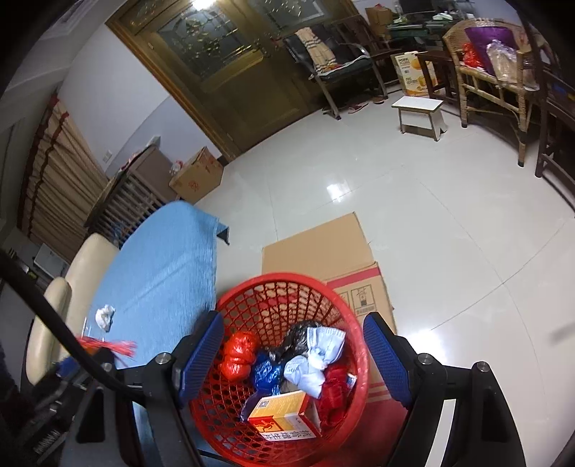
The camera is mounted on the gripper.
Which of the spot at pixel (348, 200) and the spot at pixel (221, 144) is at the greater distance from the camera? the spot at pixel (221, 144)
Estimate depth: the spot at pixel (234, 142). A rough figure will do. roughly 2.3 m
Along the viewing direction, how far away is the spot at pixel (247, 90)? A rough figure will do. roughly 1.9 m
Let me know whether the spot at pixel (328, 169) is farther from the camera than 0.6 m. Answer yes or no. yes
